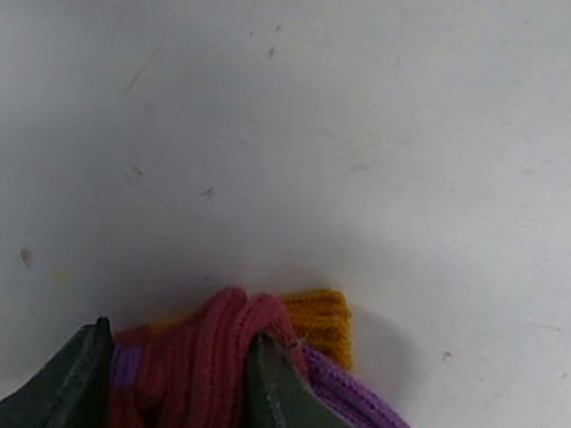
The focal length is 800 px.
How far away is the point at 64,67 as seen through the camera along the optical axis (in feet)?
0.404

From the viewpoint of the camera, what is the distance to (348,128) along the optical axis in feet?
0.494

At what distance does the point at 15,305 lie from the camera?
0.143 metres

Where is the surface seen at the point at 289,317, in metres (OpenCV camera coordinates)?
(0.001, 0.021, 0.162)

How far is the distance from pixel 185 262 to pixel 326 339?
0.117ft

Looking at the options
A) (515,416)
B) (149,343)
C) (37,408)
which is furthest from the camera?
(515,416)

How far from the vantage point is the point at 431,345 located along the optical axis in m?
0.195

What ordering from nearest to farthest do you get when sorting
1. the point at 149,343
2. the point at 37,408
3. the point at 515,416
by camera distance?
the point at 37,408 < the point at 149,343 < the point at 515,416

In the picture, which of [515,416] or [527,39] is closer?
[527,39]

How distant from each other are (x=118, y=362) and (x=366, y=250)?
2.26 inches

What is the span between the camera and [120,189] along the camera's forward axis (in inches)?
5.47

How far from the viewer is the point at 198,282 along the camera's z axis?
6.17 inches

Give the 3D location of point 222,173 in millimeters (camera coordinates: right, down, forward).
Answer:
(-12, -7, 145)

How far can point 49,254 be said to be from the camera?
140mm

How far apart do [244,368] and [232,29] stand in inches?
2.31

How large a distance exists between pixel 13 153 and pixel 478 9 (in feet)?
0.280

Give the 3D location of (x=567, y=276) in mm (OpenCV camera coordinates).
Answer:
(68, 16, 200)

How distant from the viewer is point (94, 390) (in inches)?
4.54

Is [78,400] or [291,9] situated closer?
[78,400]

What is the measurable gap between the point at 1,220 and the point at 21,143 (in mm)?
15

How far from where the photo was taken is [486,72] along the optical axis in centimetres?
15.5

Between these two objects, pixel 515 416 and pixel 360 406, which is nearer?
pixel 360 406
